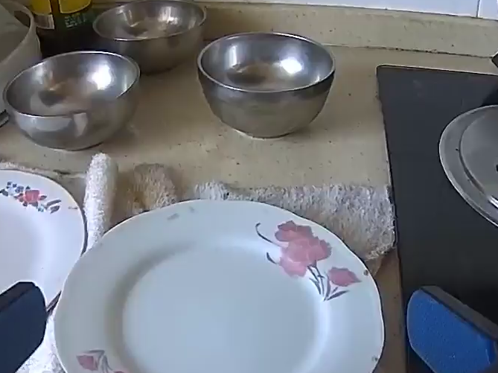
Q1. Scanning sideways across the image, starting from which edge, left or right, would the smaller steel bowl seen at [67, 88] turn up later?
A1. right

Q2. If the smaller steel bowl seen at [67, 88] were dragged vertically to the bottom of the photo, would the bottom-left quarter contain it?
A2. yes

